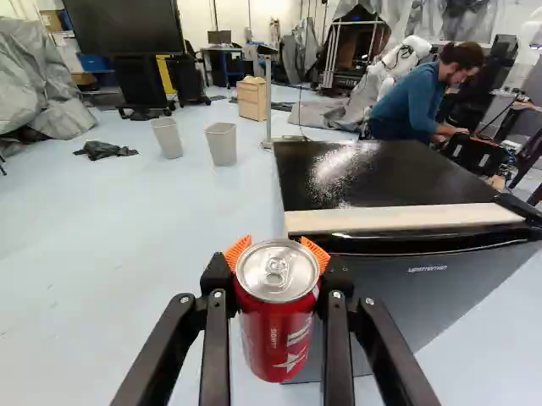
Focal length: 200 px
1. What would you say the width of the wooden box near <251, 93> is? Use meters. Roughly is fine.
0.50 meters.
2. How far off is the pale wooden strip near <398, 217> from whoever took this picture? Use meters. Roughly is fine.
0.36 meters.
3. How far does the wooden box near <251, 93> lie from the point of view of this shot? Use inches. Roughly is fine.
130 inches.
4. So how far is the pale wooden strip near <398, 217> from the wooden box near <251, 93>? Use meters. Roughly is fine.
3.58 meters.
